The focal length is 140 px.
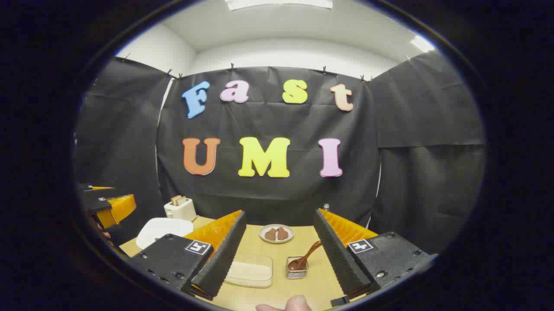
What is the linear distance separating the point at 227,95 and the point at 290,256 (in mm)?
1275

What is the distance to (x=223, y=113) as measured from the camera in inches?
37.61

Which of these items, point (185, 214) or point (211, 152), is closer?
point (185, 214)

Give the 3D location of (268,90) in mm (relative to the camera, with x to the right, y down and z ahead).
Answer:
(-78, -634, 1008)

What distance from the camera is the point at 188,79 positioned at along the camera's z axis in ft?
2.964

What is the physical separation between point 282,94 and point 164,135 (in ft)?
3.514

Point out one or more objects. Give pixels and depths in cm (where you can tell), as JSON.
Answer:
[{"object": "plate", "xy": [276, 233], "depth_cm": 69.2}, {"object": "small chopstick holder", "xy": [297, 268]}, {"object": "toaster", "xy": [180, 209], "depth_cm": 62.4}, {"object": "bench", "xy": [277, 289]}]

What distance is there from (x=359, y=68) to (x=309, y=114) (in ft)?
3.753

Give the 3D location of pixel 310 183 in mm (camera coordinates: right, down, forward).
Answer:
(229, 201, 940)

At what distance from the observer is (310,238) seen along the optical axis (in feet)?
2.108

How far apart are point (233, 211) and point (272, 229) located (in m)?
0.331

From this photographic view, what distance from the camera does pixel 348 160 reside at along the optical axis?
0.963 meters

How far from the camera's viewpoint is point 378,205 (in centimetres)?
85.9

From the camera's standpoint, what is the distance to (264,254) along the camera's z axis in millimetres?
505

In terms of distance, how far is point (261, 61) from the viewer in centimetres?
106.9

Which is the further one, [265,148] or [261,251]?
[265,148]

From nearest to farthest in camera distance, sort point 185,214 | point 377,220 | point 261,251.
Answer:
1. point 261,251
2. point 185,214
3. point 377,220

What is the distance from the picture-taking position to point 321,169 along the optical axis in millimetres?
953
